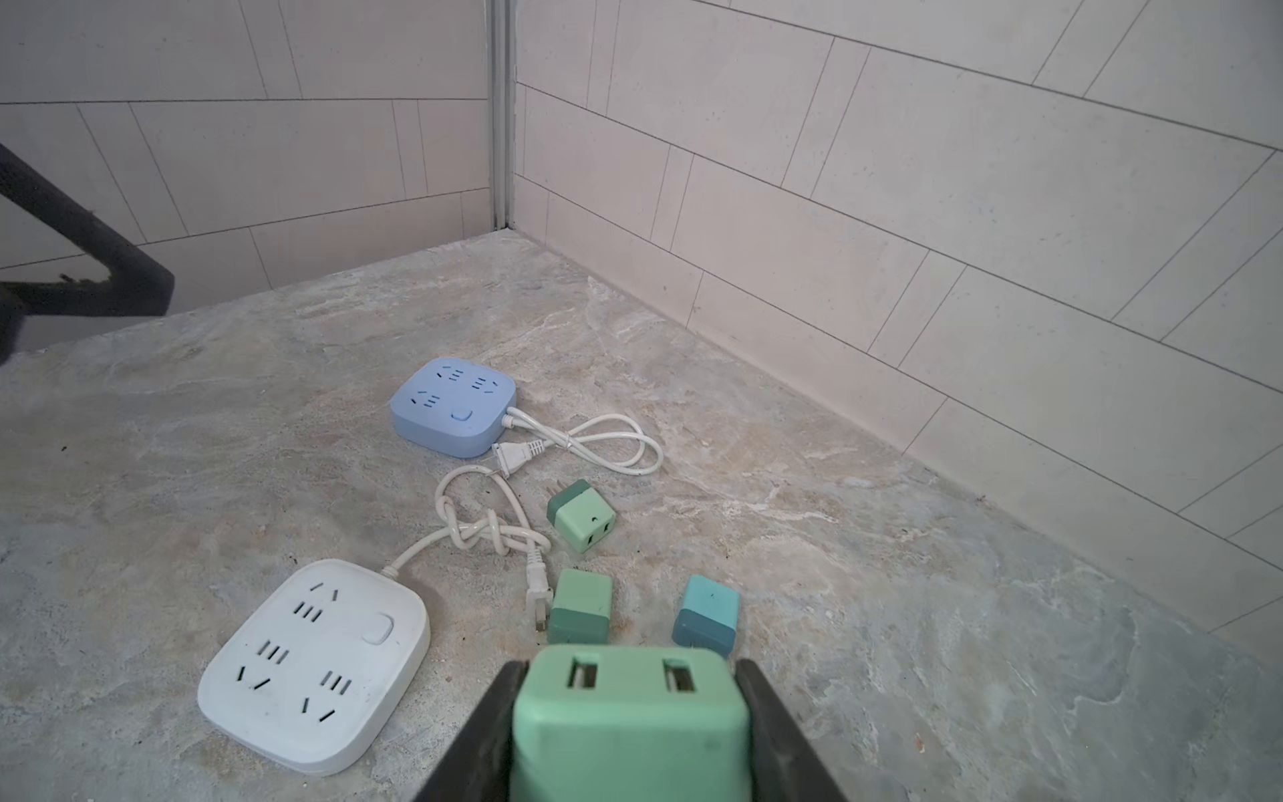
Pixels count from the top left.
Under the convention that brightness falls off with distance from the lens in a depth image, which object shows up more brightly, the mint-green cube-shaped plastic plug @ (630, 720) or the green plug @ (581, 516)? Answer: The mint-green cube-shaped plastic plug
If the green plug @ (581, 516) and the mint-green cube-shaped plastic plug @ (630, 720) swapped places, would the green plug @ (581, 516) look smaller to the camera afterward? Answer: No
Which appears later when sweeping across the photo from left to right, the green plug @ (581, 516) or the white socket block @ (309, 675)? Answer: The green plug
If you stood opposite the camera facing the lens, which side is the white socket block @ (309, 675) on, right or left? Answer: Right
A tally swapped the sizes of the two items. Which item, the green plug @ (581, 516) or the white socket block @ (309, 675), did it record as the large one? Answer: The green plug
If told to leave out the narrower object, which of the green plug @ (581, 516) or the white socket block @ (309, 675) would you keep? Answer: The white socket block
